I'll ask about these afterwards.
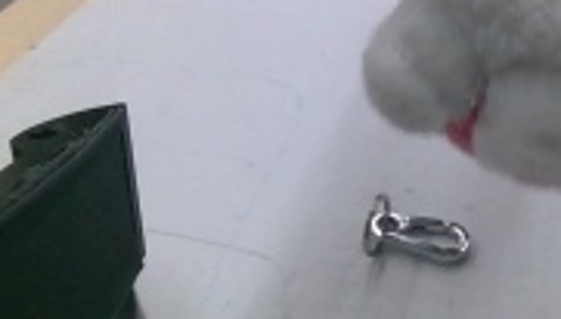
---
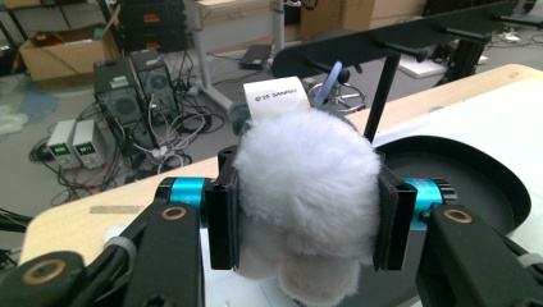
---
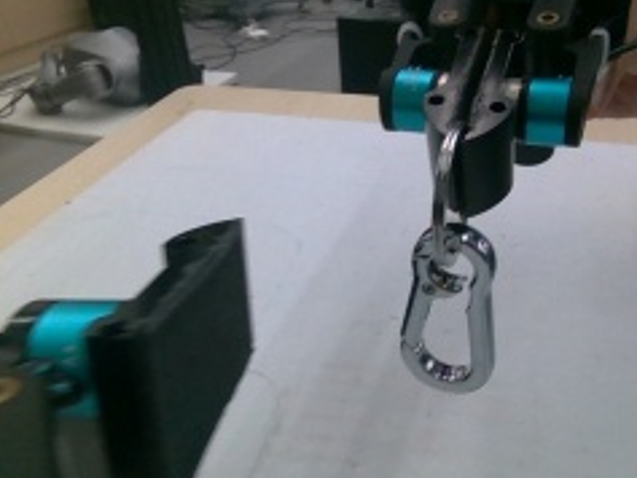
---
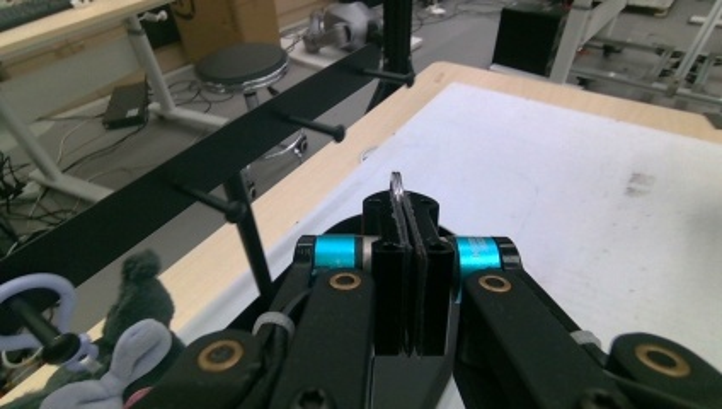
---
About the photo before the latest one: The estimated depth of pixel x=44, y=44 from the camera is 299.2 centimetres.
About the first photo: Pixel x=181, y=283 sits 32.6 centimetres from the camera.
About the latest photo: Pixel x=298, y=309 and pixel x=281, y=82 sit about 224.0 centimetres from each other.
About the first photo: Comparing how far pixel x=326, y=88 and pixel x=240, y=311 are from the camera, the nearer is pixel x=240, y=311.
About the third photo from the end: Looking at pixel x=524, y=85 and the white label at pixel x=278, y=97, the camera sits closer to the white label at pixel x=278, y=97.
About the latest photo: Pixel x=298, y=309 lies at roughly 7.3 centimetres from the camera.
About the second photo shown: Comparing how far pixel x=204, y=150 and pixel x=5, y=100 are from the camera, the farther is pixel x=5, y=100.
